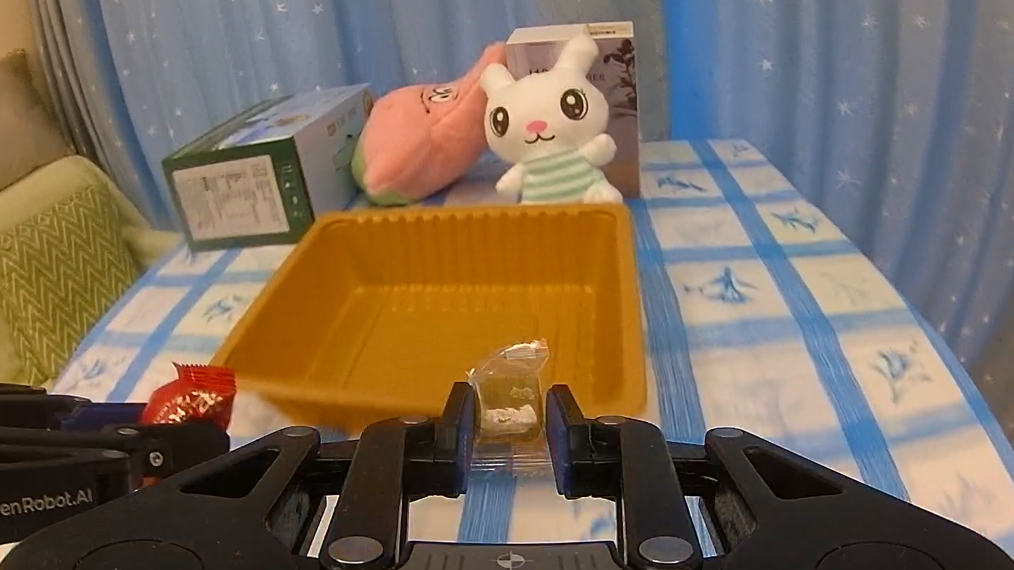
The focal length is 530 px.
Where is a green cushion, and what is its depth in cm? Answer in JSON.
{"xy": [57, 270], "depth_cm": 87.2}
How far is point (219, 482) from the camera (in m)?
0.073
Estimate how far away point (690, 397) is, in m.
0.330
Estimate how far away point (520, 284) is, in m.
0.448
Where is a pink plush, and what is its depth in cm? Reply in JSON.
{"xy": [423, 133], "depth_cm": 57.5}
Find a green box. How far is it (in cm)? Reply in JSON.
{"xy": [261, 175], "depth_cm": 53.7}
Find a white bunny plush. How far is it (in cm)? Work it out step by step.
Position in the image: (544, 120)
Edges: (487, 139), (608, 117)
Apparent size = √((608 − 487)² + (139 − 117)²) = 123 px
Real size ≈ 12.1 cm
Distance from the camera = focal length × real size / apparent size = 530 × 12.1 / 123 = 52.1 cm
